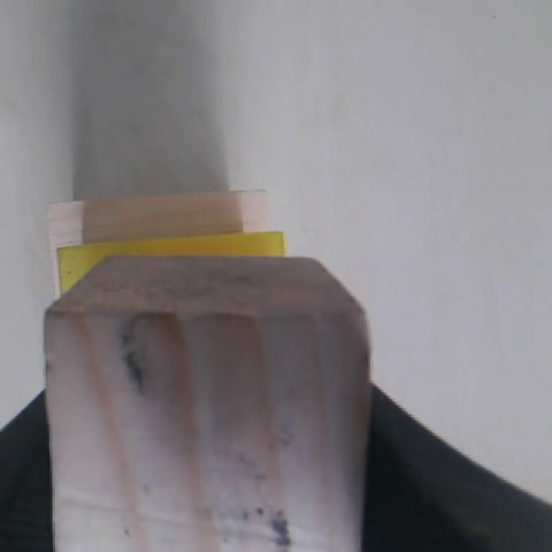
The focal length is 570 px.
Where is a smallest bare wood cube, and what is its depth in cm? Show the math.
Location: (208, 385)
Edge pixels: (47, 404), (368, 404)
Apparent span = 368 − 47 = 321 px
Real span ≈ 4.5 cm
Depth = focal length × real span / apparent span = 570 × 4.5 / 321 = 8.0 cm
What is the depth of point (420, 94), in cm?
31.4
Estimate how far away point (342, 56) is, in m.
0.309
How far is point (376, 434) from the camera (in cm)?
8.6
